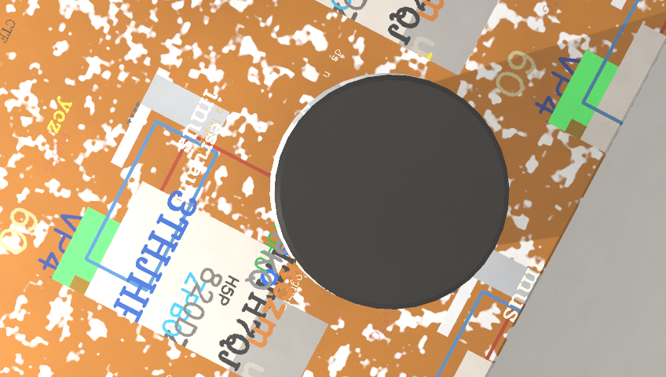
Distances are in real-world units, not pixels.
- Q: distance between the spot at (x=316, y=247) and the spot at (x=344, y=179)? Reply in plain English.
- It's about 2.3 cm.
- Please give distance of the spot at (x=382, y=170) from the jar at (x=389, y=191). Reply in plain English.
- Close to 0.7 cm.
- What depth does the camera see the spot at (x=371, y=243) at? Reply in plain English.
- Somewhere near 20.1 cm.
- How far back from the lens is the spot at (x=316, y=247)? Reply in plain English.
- 20.1 cm from the camera.
